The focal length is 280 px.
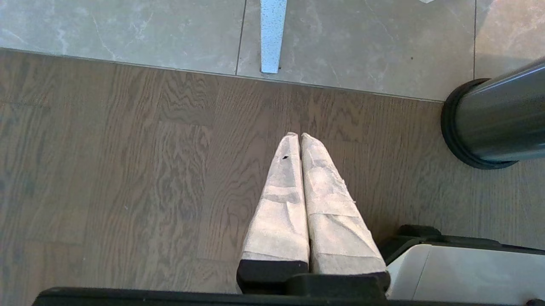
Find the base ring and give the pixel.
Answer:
[455, 137]

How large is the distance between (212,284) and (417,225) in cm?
51.0

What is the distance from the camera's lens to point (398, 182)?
0.680 metres

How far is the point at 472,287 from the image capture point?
411 millimetres

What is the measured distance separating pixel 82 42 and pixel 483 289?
3.166 ft

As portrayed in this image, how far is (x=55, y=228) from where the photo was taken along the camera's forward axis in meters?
0.641

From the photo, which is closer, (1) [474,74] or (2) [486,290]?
(2) [486,290]

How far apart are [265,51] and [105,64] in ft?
1.340

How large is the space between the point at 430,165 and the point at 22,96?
1014 mm

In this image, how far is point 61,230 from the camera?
64.1 centimetres

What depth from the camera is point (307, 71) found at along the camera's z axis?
27.50 inches

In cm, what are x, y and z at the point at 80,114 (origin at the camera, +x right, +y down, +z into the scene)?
(-46.3, -10.7, 66.4)

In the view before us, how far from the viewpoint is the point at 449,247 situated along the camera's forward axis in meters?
0.415

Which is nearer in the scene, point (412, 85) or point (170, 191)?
point (170, 191)

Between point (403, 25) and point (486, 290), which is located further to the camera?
point (403, 25)

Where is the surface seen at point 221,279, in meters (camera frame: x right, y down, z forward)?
(-0.119, 0.283, 0.642)

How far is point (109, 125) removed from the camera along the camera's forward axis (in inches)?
26.11

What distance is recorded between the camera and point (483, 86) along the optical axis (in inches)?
24.71
